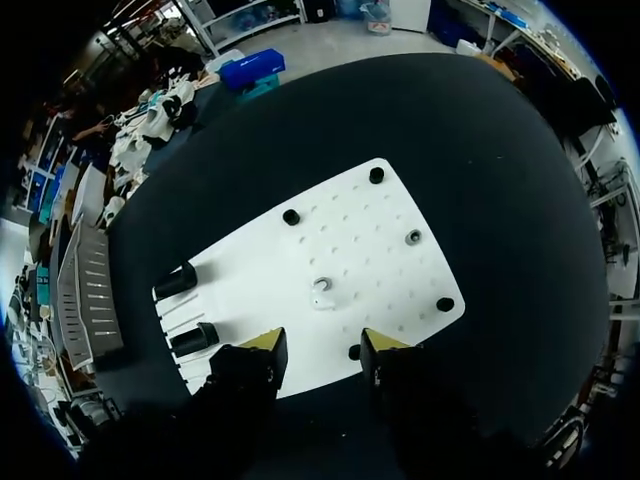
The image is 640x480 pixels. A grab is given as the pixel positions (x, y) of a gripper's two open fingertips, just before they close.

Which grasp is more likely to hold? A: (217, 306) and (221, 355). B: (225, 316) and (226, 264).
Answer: A

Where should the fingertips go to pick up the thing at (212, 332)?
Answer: [[210, 312], [226, 349]]

